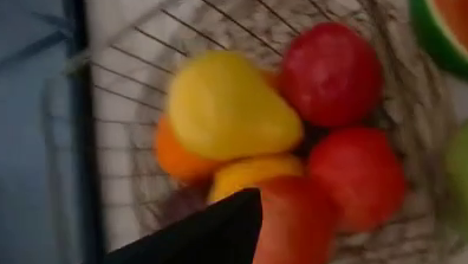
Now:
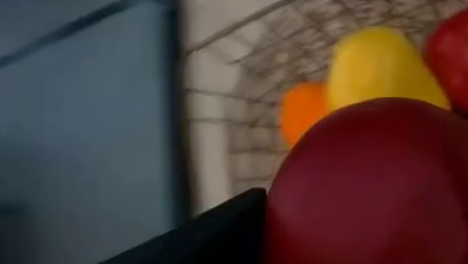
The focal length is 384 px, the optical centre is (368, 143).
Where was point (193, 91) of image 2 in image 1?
[103, 117]
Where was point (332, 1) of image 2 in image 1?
[225, 22]
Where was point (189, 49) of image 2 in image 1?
[99, 74]
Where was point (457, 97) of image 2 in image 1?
[308, 112]
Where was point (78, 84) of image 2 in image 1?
out of view
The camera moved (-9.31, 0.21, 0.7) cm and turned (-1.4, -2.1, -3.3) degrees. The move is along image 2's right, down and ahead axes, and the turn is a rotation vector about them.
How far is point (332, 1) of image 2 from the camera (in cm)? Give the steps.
Same point in image 1: (225, 22)
Lens distortion: small
Without the rotation = (225, 22) rotated by (1.4, 2.1, 3.3) degrees = (247, 6)
Shift in x = 247 - 332 = -85 px
Pixels from centre = 247 - 368 = -121 px
Depth = (focal length × move right - pixels from centre × move ahead) / shift = (384 × (-9.31) - (-121) × 0.7) / (-85) = (-3575.04 - (-84.7)) / (-85) = -3490.34 / (-85) = 41.1 cm
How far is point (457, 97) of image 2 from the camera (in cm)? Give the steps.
Same point in image 1: (308, 112)
Lens distortion: small
Without the rotation = (308, 112) rotated by (1.4, 2.1, 3.3) degrees = (324, 100)
Shift in x = 324 - 457 = -133 px
Pixels from centre = 324 - 368 = -44 px
Depth = (focal length × move right - pixels from centre × move ahead) / shift = (384 × (-9.31) - (-44) × 0.7) / (-133) = (-3575.04 - (-30.8)) / (-133) = -3544.24 / (-133) = 26.6 cm
